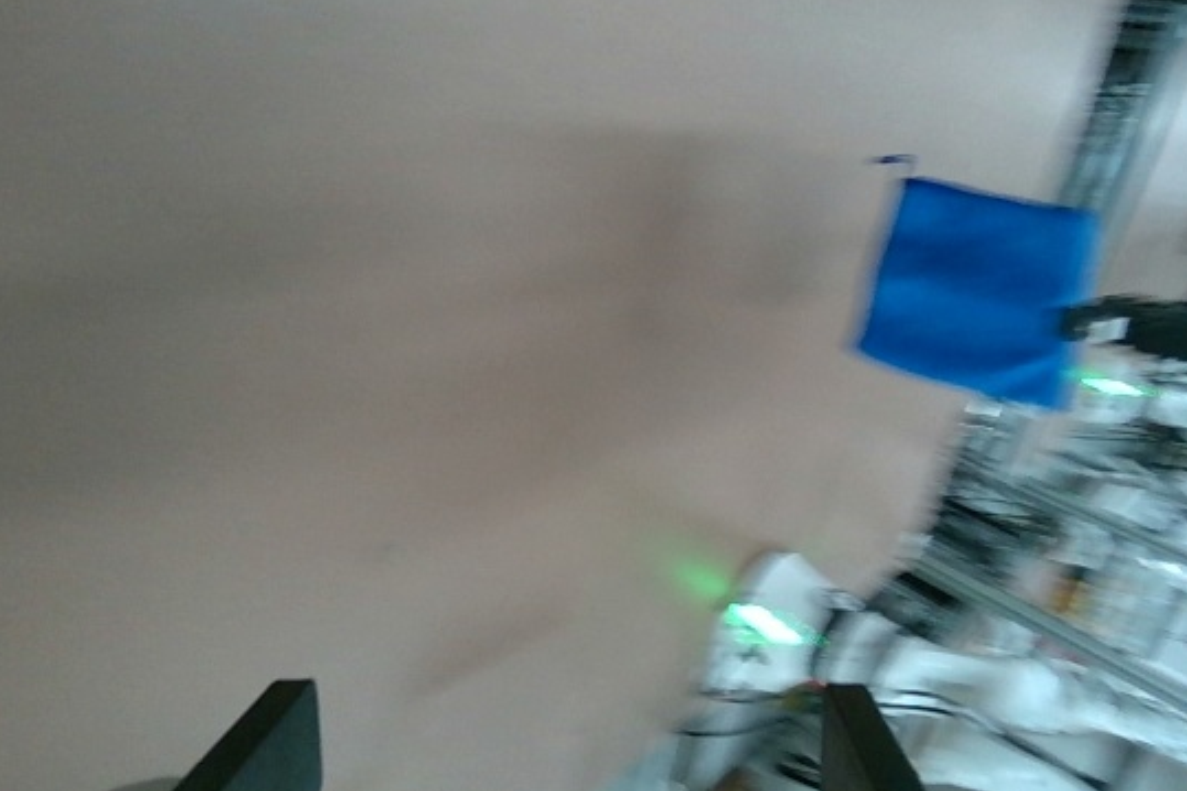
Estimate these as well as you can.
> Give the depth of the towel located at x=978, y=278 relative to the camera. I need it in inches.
26.5
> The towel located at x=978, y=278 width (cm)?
14.2
